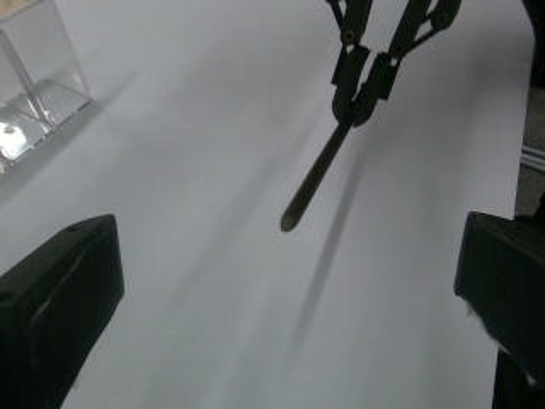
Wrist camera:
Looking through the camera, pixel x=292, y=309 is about 21 cm away.
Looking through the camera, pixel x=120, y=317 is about 20 cm away.
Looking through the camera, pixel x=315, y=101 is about 32 cm away.
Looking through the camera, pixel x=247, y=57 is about 35 cm away.
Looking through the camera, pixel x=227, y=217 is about 24 cm away.
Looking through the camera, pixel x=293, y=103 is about 31 cm away.
